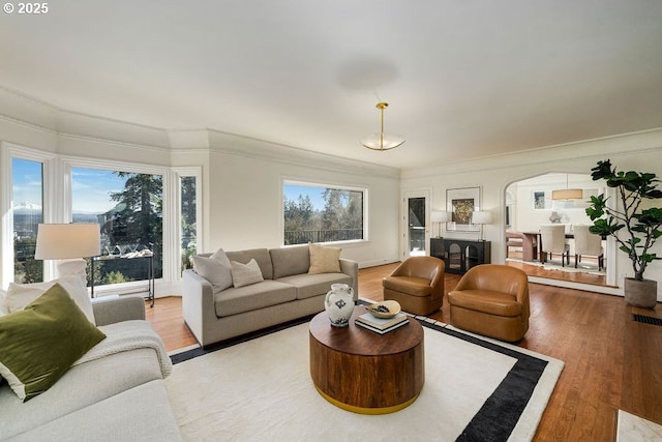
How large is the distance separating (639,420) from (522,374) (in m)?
0.65

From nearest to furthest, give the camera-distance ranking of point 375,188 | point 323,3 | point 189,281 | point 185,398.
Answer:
point 323,3 < point 185,398 < point 189,281 < point 375,188

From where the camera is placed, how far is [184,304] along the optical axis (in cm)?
333

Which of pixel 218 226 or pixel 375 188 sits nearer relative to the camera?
pixel 218 226

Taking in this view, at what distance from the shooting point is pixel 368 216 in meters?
7.00

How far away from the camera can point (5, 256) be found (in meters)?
3.02

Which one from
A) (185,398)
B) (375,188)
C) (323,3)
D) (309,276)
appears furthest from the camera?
(375,188)

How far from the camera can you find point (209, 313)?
2.74 meters

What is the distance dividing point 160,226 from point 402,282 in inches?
155

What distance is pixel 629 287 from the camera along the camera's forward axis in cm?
409

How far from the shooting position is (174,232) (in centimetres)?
450

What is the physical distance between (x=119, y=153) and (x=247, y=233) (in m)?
2.24

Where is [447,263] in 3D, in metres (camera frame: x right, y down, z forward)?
(2.76, 1.01, 6.44)

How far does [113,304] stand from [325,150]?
4194mm

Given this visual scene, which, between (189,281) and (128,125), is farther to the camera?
(128,125)

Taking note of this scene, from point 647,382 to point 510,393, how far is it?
47.8 inches

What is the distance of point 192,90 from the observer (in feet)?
9.52

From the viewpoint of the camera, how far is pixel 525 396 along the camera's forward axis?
2.01 meters

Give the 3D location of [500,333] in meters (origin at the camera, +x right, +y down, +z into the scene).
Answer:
(1.78, 1.19, 2.86)

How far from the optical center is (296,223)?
5781 mm

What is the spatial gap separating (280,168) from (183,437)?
4.31 meters

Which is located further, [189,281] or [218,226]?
[218,226]

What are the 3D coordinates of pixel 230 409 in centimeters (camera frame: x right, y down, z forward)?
(-70, 131, 189)
